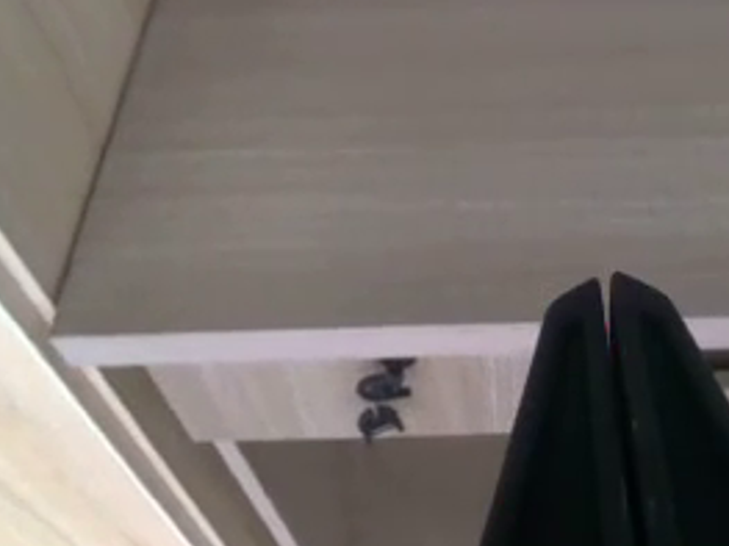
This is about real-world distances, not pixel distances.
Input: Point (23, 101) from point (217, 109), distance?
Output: 12.8 cm
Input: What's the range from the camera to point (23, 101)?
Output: 52.7 cm
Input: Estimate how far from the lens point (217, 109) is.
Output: 62.2 cm
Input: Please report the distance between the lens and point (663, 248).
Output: 50.4 cm
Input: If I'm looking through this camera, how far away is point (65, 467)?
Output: 65.8 cm
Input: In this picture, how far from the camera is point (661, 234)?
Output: 51.0 cm
